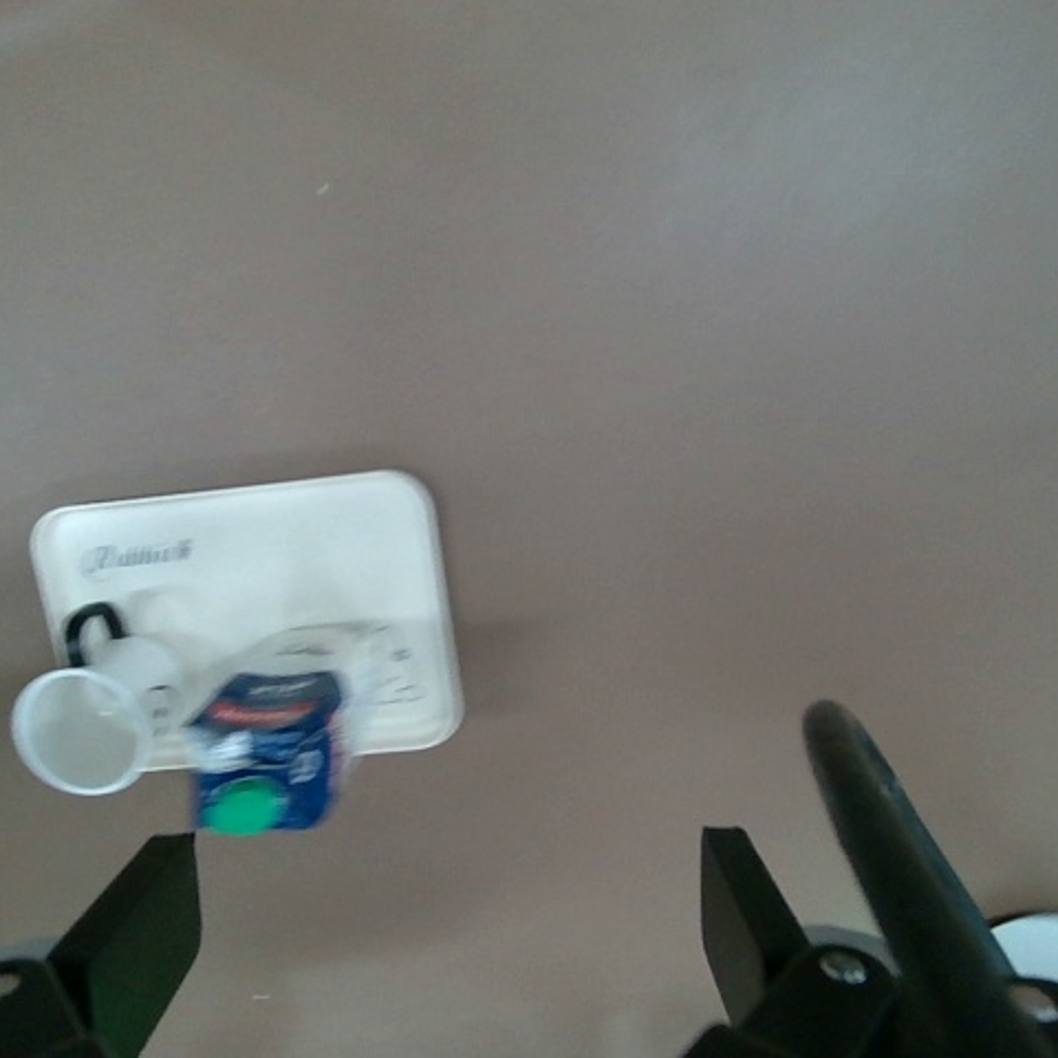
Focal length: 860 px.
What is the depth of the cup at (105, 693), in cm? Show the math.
Real size ≈ 11.9 cm
Opposite edges: (42, 780), (146, 640)
Size in pixels = √((146 - 42)² + (780 - 640)²) = 174 px
Depth = focal length × real size / size in pixels = 860 × 11.9 / 174 = 58.8 cm
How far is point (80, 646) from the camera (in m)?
0.643
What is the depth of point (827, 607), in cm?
63.3
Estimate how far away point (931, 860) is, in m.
0.128
